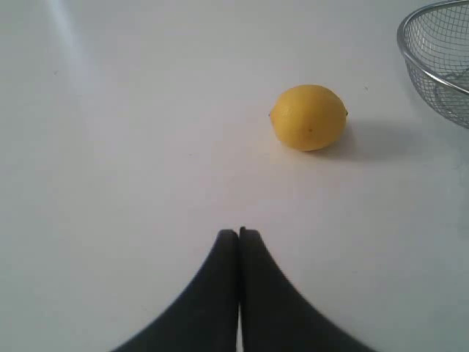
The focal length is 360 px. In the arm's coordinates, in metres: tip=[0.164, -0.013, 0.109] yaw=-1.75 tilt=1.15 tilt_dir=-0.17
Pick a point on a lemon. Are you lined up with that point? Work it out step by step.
Lemon: at (308, 118)
Spot straight below the gripper: below the picture
Offset right in the picture ~ 0.055 m
Offset up in the picture ~ 0.159 m
Picture right, in the arm's axes = (cos(yaw), sin(yaw)) = (cos(-1.75), sin(-1.75)) = (-0.178, -0.984)
Picture up, in the arm's axes = (-sin(yaw), cos(yaw)) = (0.984, -0.178)
Move = offset right * picture right + offset up * picture up = 0.055 * (-0.178, -0.984) + 0.159 * (0.984, -0.178) = (0.147, -0.082) m
Goal = tip + move = (0.164, -0.013) + (0.147, -0.082) = (0.311, -0.095) m
Length of the move = sqrt(0.147**2 + (-0.082)**2) = 0.168 m
Lined up (within 0.02 m)? 0.168 >= 0.02, so no
